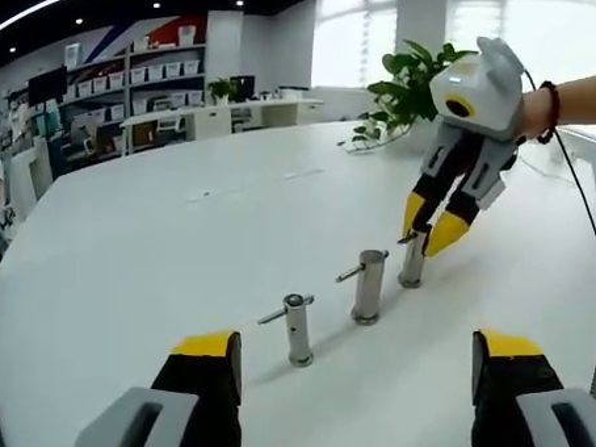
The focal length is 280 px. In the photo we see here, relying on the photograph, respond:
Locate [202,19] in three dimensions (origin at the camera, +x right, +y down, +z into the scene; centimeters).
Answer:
(-208.3, -385.4, 410.7)

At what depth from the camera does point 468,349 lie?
0.182 meters

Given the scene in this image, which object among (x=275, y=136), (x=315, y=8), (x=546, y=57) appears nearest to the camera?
(x=275, y=136)

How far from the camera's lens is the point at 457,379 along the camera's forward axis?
0.160 meters

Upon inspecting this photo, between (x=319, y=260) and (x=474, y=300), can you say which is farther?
(x=319, y=260)

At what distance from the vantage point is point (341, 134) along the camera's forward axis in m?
1.018

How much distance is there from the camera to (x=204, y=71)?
4.512m

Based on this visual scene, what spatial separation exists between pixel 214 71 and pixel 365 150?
16.397 feet

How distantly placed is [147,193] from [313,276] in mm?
420

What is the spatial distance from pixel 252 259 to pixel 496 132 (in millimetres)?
283

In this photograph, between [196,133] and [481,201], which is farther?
[196,133]

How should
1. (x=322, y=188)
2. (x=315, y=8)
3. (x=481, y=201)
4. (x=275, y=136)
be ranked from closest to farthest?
(x=481, y=201), (x=322, y=188), (x=275, y=136), (x=315, y=8)

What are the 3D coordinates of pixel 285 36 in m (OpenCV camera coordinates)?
(-0.404, -3.561, 4.480)

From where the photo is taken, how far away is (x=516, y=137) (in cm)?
17.8

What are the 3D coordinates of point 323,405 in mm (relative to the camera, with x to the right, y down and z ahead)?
(11, 124, 160)

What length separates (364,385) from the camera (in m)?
0.171

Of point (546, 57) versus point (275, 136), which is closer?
point (275, 136)

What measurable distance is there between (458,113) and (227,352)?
232 millimetres

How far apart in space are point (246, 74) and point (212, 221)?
17.984 feet

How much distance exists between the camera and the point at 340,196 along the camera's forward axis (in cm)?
47.4

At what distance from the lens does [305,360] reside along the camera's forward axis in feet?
0.627

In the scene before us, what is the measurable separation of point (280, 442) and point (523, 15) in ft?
9.375

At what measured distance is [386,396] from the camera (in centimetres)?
16.0
